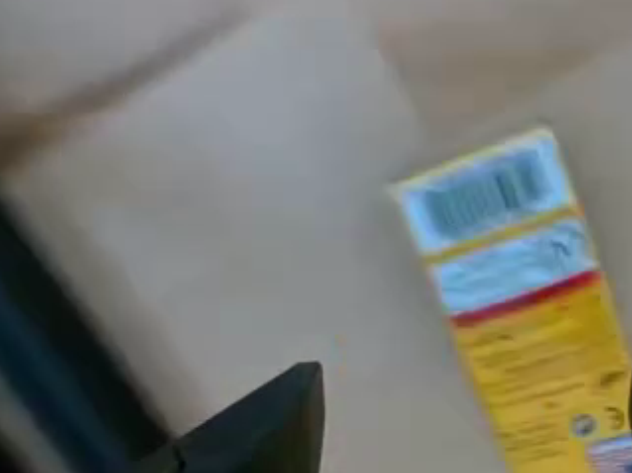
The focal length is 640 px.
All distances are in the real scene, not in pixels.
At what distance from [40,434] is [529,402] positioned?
133 mm

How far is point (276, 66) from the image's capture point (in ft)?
0.486

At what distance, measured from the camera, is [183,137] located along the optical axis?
0.522 ft

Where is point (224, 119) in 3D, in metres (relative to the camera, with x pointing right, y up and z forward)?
(-0.020, 0.027, 0.155)

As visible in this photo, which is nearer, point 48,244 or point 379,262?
point 379,262

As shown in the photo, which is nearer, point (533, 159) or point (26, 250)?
point (533, 159)

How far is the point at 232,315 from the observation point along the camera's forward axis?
0.552ft

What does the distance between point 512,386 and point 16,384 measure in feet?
0.408

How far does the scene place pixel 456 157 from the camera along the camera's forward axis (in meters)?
0.141

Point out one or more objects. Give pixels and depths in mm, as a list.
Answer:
- yellow packet [529,329]: 132 mm

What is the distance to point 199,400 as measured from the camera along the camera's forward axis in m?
0.178

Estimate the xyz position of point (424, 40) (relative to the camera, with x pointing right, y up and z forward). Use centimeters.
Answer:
(2.4, 4.1, 13.7)

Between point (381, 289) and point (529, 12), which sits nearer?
point (529, 12)

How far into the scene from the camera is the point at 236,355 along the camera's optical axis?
171 mm

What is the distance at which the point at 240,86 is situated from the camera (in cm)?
15.2

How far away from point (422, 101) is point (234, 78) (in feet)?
0.141

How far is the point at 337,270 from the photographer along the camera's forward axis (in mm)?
157

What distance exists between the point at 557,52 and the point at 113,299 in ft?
0.413
